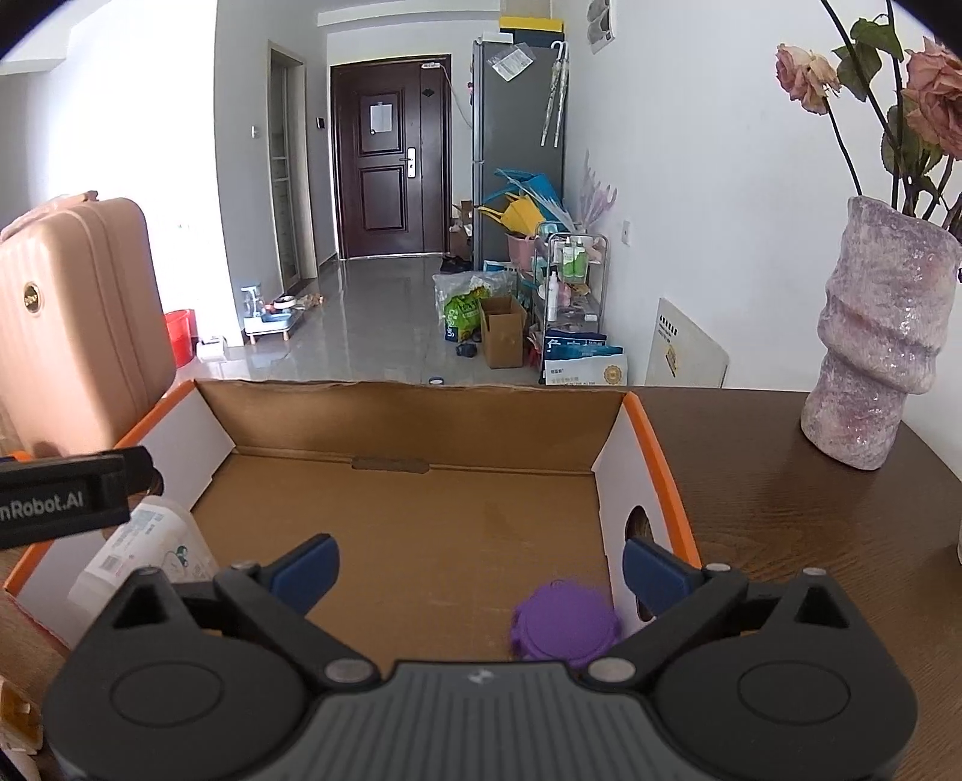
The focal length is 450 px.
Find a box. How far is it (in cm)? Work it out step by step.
Location: (502, 315)
Edge pixels: (481, 332), (524, 332)
Apparent span = 524 - 481 = 43 px
True span ≈ 20.4 cm
Distance = focal length × true span / apparent span = 450 × 20.4 / 43 = 213.5 cm
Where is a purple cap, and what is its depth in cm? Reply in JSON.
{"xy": [569, 622], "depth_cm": 19.6}
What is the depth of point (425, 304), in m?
3.006
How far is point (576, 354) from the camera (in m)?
1.640
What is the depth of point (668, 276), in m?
1.195
